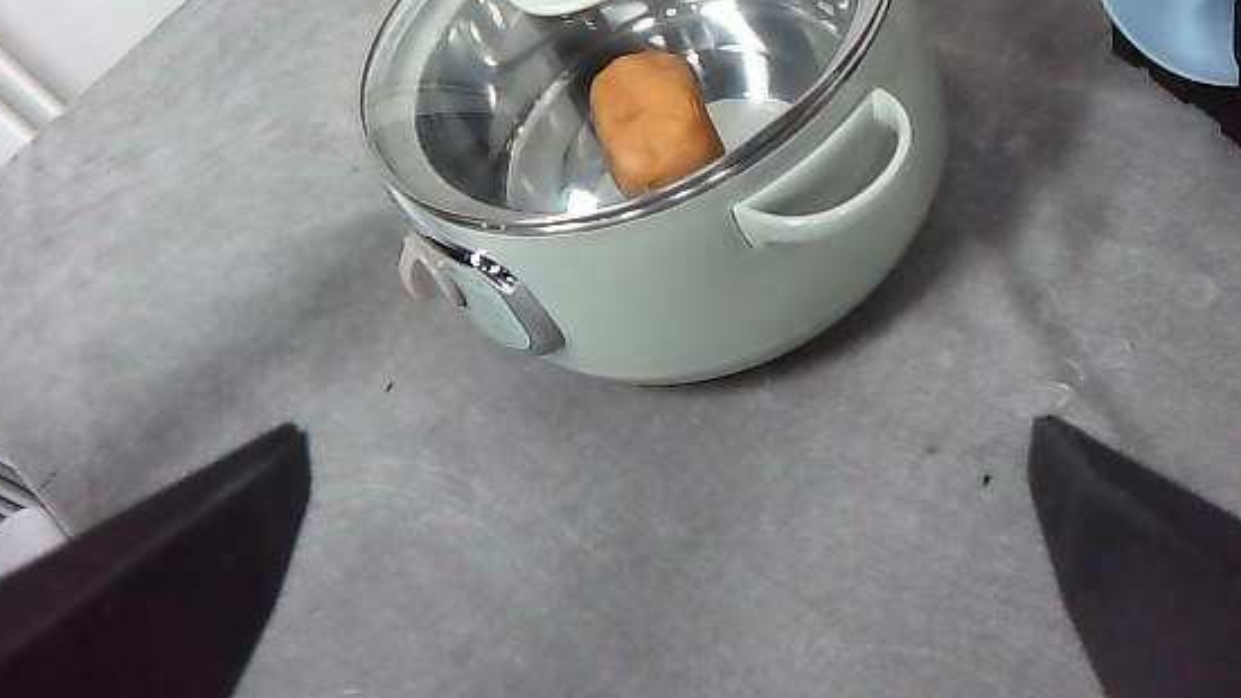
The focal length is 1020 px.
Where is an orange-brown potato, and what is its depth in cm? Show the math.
Pixel: (658, 133)
Edge pixels: (600, 138), (700, 98)
Apparent span = sqrt((700 - 600)^2 + (138 - 98)^2) = 108 px
Physical span ≈ 4.8 cm
Depth = focal length * physical span / apparent span = 1020 * 4.8 / 108 = 45.3 cm
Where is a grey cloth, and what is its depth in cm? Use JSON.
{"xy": [782, 555], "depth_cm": 39.9}
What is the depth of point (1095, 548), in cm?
9.7
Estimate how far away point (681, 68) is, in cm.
46.3
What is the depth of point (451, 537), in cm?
45.9
